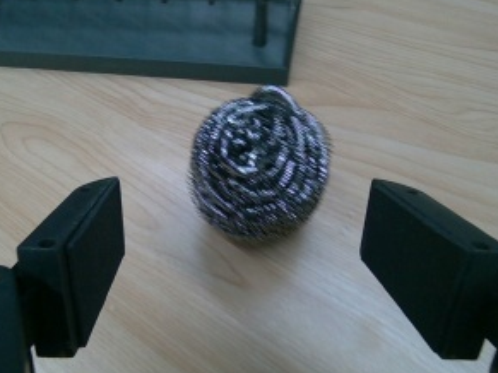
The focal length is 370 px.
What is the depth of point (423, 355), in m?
0.138
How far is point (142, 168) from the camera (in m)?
0.197
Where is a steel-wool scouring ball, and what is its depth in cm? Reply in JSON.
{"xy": [260, 151], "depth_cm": 13.1}
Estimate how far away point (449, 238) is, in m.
0.071
